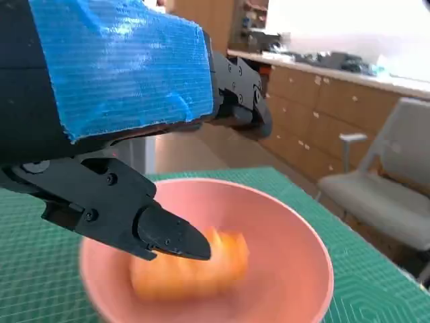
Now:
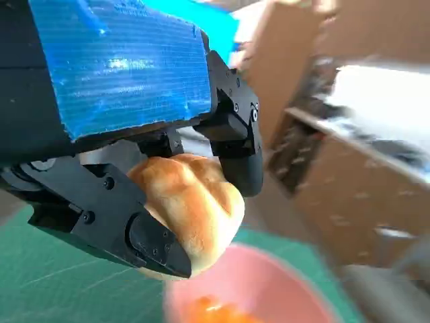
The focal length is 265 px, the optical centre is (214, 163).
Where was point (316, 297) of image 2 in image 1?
[279, 199]
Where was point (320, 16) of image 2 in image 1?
out of view
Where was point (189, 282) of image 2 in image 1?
hidden
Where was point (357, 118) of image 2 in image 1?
[293, 42]
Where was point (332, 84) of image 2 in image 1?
[266, 15]
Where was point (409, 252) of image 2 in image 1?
[371, 149]
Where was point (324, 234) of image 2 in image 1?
[295, 161]
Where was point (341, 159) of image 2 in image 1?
[292, 85]
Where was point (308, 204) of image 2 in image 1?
[274, 139]
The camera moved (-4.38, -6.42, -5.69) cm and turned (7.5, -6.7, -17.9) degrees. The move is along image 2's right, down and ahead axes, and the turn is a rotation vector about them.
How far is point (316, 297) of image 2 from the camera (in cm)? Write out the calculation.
Match in image 1: (279, 199)
Lens distortion: small
Corrected for the turn = (279, 199) rotated by (-7.5, 6.7, 17.9) degrees = (294, 261)
Parallax in y = 261 - 297 = -36 px
Pixels from centre = 261 - 163 = 98 px
Depth = (focal length * move down - pixels from centre * move ahead) / parallax = (265 * (-6.42) - 98 * (-5.69)) / (-36) = (-1701.3 - (-557.62)) / (-36) = -1143.68 / (-36) = 31.8 cm
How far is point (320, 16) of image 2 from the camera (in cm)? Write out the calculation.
Match in image 1: out of view, so can't triangulate
Depth: about 297.9 cm
